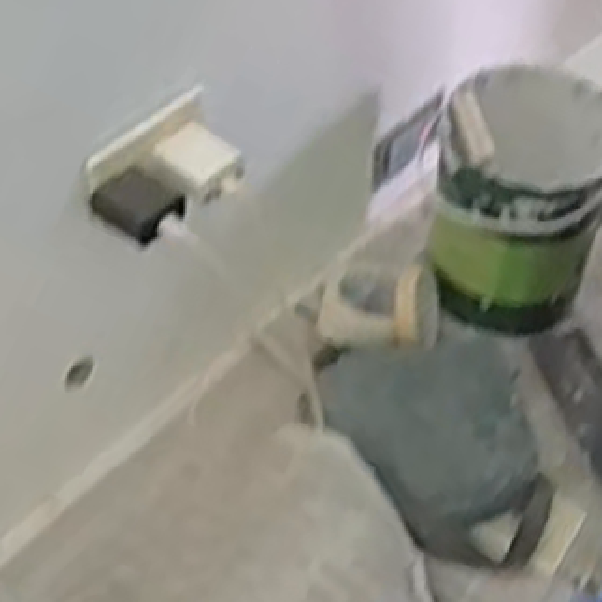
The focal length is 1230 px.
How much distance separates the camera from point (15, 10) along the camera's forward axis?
0.94 m

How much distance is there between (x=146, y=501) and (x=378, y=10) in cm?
50.4

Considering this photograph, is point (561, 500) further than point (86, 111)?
Yes

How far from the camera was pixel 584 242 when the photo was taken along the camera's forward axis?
3.915 ft

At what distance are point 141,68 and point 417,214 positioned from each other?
462mm

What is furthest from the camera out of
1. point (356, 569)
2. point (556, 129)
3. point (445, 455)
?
point (556, 129)

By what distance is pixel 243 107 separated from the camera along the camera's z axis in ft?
3.58

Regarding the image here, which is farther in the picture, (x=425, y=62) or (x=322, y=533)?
(x=425, y=62)

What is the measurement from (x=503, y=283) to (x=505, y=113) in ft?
0.58

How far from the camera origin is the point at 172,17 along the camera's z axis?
1010 mm

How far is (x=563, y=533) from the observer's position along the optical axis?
1111mm

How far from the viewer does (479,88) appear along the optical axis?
122.6 centimetres

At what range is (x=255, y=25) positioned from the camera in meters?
1.06

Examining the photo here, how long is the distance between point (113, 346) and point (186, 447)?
128mm

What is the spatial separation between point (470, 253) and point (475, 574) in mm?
316

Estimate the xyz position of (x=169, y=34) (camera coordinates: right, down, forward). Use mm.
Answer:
(-104, -212, 1015)

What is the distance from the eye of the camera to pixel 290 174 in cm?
120.4

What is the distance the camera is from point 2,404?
104.5 cm

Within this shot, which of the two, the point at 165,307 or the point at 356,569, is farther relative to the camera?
the point at 165,307

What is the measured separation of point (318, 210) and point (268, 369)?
0.17 metres

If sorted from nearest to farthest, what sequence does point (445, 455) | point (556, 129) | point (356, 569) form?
point (356, 569), point (445, 455), point (556, 129)

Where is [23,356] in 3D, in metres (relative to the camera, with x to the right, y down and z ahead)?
(-0.228, 0.046, 1.044)

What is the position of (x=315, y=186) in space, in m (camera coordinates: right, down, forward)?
(0.015, -0.114, 1.246)
